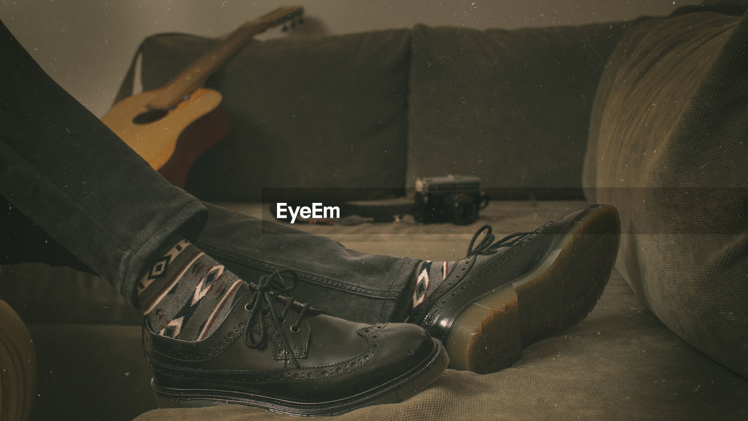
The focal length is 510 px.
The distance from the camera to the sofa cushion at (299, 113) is nine hundred seventy millimetres.
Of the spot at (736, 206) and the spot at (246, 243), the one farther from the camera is the spot at (246, 243).
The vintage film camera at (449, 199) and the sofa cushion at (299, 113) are three hundred twenty-six millimetres apart.
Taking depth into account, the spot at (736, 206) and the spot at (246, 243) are seven hundred fourteen millimetres apart.
